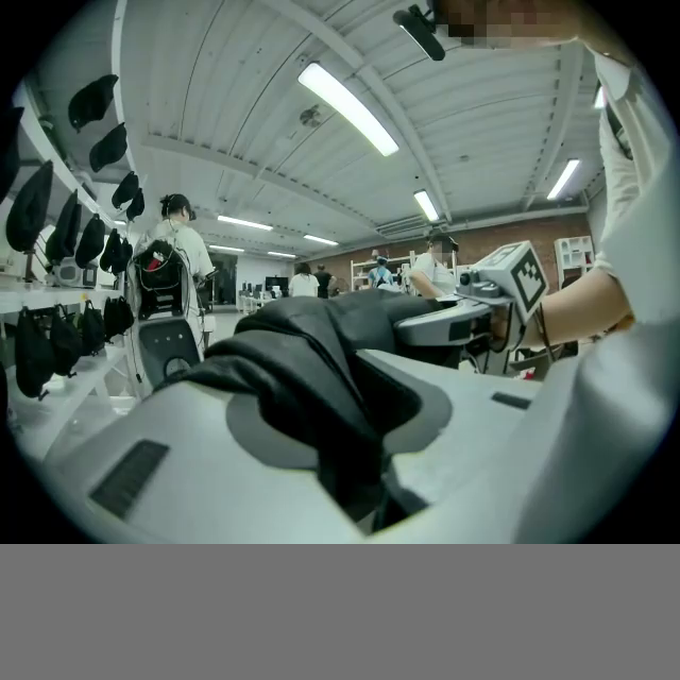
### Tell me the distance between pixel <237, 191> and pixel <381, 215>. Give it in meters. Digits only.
3.26

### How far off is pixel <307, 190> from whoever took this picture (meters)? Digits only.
2.66

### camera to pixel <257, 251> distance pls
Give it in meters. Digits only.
4.64

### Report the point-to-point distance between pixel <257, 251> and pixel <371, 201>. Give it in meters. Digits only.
3.62

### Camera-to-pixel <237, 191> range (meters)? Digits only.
2.55

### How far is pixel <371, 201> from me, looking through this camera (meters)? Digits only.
3.16

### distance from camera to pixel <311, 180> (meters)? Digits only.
2.47

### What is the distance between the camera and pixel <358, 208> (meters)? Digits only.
3.49

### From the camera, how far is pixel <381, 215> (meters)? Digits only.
3.83

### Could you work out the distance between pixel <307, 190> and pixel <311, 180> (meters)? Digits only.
0.23

